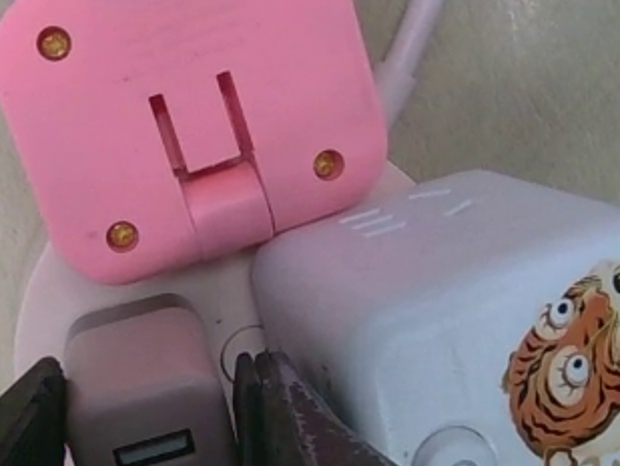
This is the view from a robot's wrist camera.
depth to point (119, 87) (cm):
15
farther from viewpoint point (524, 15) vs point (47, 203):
point (524, 15)
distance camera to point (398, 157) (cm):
21
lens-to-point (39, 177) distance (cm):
15
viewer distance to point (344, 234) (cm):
15
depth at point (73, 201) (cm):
15
